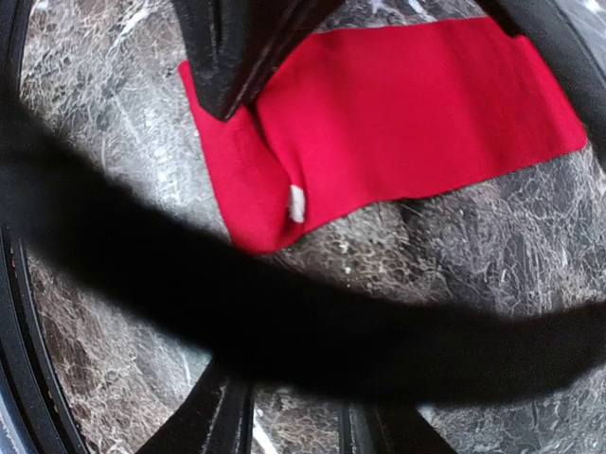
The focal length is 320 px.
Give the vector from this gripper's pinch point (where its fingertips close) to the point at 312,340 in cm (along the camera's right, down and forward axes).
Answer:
(0.6, 1.3, 3.9)

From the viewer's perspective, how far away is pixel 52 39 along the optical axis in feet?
0.432

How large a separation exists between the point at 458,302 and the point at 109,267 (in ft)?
0.484

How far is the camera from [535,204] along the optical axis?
0.121 metres

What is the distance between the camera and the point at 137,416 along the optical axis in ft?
0.391

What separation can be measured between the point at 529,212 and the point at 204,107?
14.5cm

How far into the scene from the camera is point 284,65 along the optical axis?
116 millimetres

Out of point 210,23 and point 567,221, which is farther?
point 567,221

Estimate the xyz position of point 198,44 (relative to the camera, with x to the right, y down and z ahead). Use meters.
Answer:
(-0.031, -0.060, 0.091)

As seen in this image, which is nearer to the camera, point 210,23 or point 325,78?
point 210,23

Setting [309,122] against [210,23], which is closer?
[210,23]

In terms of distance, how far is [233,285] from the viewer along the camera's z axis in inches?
4.80

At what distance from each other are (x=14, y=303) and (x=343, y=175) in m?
0.175

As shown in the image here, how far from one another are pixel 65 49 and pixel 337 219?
17.3 centimetres

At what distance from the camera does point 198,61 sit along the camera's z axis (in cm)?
9.7

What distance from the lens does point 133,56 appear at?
0.423ft

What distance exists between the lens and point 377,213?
122 millimetres

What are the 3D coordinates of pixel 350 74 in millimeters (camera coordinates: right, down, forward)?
(23, -61, 118)

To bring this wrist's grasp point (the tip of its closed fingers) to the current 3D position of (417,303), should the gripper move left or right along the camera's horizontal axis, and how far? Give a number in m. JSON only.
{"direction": "right", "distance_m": 0.048}

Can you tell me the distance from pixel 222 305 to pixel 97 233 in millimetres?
64

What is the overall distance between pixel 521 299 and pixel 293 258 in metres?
0.104

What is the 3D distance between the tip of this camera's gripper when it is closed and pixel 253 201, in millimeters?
49

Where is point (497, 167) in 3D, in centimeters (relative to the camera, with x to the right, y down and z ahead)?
(8.7, -2.6, 11.8)

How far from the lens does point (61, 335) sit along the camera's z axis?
12.2cm

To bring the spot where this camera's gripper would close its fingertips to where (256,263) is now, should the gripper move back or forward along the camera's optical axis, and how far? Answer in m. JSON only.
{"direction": "forward", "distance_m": 0.042}
